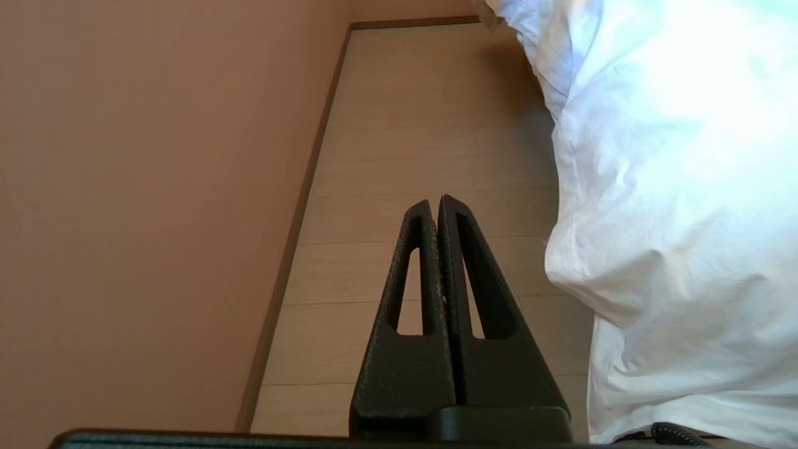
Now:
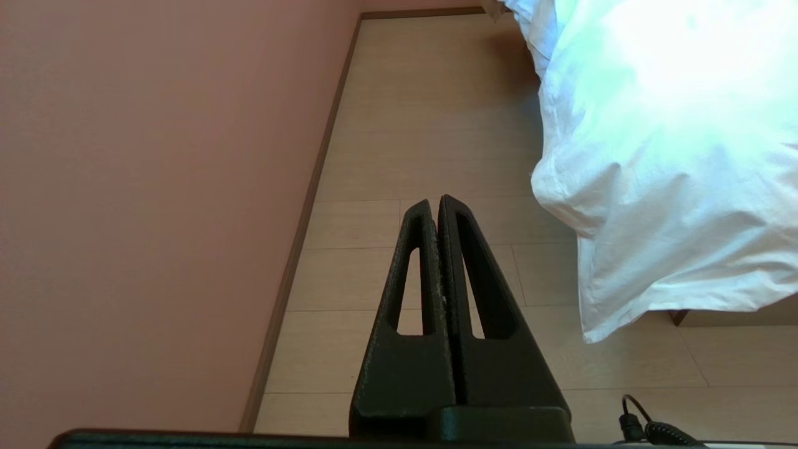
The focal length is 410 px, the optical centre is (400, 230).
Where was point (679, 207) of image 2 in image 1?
[749, 316]
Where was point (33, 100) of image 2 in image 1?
out of view
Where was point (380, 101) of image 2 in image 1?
[370, 121]
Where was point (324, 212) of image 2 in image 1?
[305, 253]
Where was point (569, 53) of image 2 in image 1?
[591, 93]
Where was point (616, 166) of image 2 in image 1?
[657, 254]
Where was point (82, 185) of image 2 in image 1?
out of view
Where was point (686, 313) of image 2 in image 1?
hidden
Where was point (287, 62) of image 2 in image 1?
[261, 88]
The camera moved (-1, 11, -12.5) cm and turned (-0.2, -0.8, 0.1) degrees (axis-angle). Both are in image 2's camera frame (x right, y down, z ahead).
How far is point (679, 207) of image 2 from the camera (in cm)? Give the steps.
In image 1: (749, 316)
Lens distortion: small
With the camera's turn undone = (749, 316) rotated by (0.2, 0.8, -0.1) degrees = (759, 315)
Parallax in y = 315 - 207 = 108 px
Pixels from centre = 315 - 230 = 85 px
Depth = (focal length * move down - pixels from centre * move ahead) / parallax = (410 * 11 - 85 * (-12.5)) / 108 = (4510 - (-1062.5)) / 108 = 5572.5 / 108 = 51.6 cm
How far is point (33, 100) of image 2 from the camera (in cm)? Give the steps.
In image 1: out of view, so can't triangulate
Depth ≈ 36.2 cm
